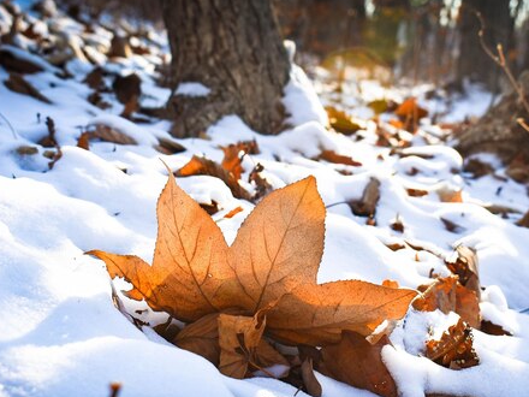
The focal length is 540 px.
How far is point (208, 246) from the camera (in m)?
0.222
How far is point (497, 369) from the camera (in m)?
0.263
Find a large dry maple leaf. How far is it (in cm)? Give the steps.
Position in the image: (253, 276)
Edge pixels: (89, 252), (409, 302)
Size in pixels = sqrt((409 - 89)^2 + (302 - 252)^2) = 324 px
Real size ≈ 13.6 cm
Depth = focal length * real size / size in pixels = 540 * 13.6 / 324 = 22.7 cm
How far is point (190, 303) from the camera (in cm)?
24.0
